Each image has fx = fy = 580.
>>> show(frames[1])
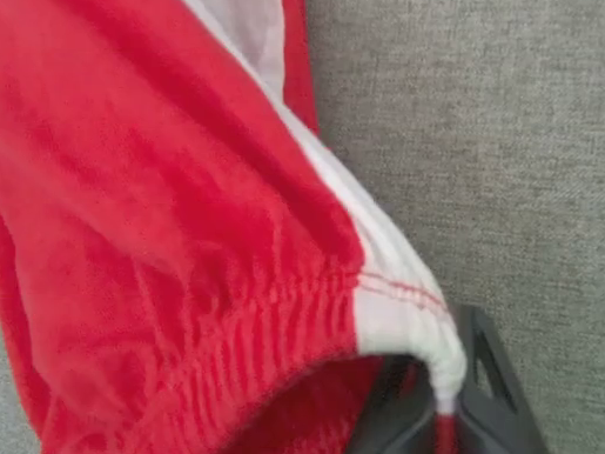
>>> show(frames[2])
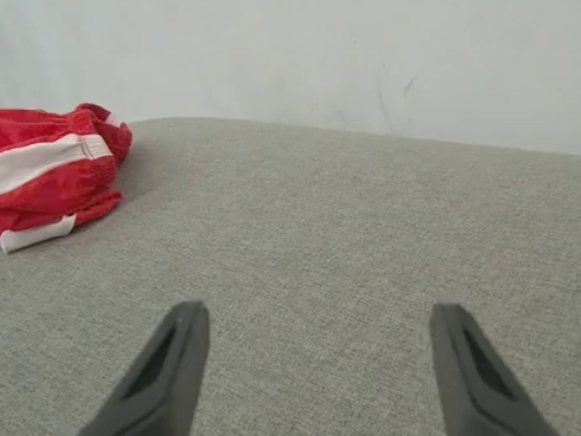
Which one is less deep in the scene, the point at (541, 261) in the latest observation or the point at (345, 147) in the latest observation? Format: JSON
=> {"result": "point at (541, 261) in the latest observation"}
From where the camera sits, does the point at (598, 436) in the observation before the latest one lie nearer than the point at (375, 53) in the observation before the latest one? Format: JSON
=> {"result": true}
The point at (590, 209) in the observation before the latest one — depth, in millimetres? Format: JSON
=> {"result_mm": 122}
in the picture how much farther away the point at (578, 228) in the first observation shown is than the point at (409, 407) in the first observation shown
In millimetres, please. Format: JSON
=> {"result_mm": 46}
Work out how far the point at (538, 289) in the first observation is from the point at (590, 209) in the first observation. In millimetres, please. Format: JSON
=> {"result_mm": 22}
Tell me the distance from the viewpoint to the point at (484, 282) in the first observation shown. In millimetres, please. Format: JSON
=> {"result_mm": 133}
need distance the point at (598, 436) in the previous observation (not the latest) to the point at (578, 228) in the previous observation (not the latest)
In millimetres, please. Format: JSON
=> {"result_mm": 47}
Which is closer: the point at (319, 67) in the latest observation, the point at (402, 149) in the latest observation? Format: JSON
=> {"result": "point at (402, 149) in the latest observation"}
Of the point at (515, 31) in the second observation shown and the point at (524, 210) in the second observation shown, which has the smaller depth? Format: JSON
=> {"result": "point at (524, 210) in the second observation shown"}
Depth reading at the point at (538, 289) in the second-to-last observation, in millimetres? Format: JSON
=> {"result_mm": 126}
